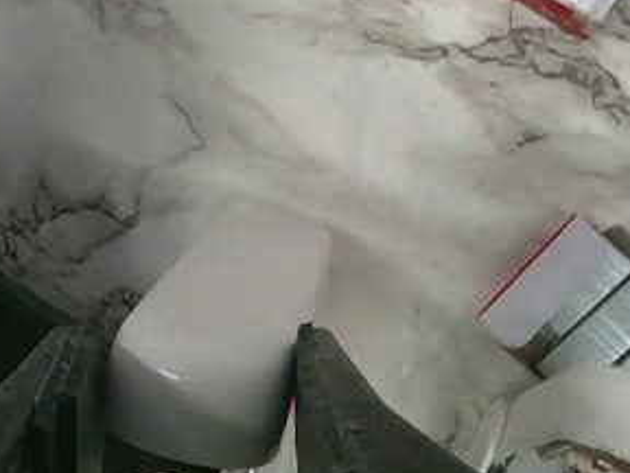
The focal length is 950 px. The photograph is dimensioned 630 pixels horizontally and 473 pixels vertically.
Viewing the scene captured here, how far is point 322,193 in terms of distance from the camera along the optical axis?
9.76 inches

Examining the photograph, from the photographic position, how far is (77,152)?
256 mm

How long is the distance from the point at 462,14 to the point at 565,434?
107 millimetres

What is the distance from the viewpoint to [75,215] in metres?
0.259

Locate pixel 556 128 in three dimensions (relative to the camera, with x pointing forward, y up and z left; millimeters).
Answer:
(237, 27, -58)

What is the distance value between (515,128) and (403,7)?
4.1 centimetres

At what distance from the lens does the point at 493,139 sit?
0.786ft

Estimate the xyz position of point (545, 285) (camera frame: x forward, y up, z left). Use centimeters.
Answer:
(22.5, -1.1, -5.3)

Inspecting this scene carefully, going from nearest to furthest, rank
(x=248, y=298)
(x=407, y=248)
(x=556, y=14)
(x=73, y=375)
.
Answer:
1. (x=73, y=375)
2. (x=248, y=298)
3. (x=556, y=14)
4. (x=407, y=248)

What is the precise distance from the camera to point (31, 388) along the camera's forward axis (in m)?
0.112

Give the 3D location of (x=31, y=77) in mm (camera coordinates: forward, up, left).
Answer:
(254, 44, 78)

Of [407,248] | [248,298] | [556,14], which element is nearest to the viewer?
[248,298]

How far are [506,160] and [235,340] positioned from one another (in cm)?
12.1

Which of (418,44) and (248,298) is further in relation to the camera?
(418,44)

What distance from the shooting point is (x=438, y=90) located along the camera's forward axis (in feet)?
0.787

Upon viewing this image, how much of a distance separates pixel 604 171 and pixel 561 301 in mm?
37

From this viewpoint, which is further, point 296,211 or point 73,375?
point 296,211

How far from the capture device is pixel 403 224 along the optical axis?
0.807 feet

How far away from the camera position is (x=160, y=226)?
25.6 cm

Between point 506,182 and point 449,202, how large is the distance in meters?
0.015

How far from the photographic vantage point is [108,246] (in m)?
0.259

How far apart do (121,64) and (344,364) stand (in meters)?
0.151

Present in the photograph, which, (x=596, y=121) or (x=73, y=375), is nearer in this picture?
(x=73, y=375)
